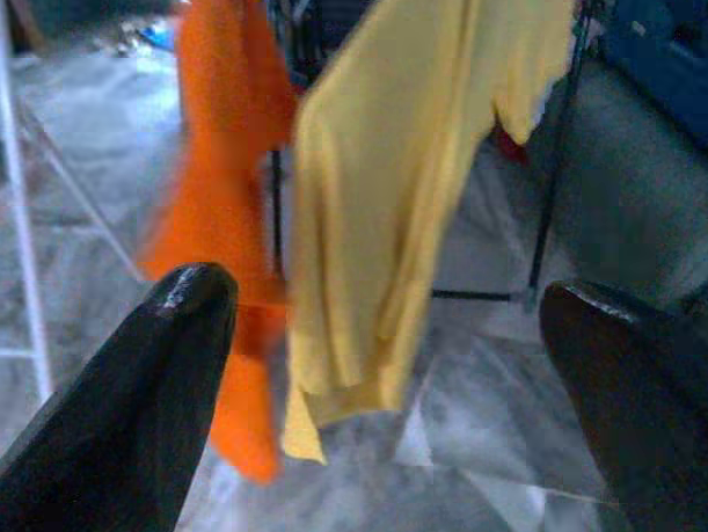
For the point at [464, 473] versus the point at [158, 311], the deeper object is the point at [464, 473].
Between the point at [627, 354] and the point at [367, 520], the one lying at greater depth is the point at [367, 520].
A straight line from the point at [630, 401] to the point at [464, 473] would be 31.6 inches long.
